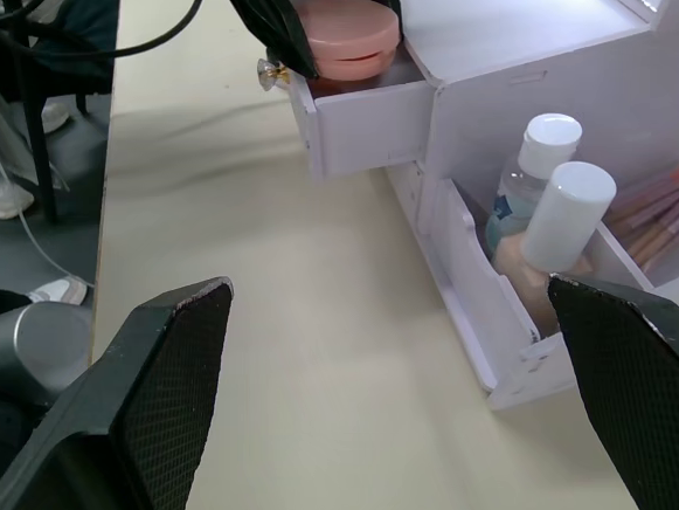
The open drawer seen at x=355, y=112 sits 224 mm from the camera.
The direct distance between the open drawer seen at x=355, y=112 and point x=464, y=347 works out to 144 mm.
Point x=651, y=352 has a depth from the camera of 69 mm.
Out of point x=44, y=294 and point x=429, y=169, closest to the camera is point x=429, y=169.
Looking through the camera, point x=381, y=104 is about 224 mm away.
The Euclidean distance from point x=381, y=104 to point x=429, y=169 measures 49 mm.
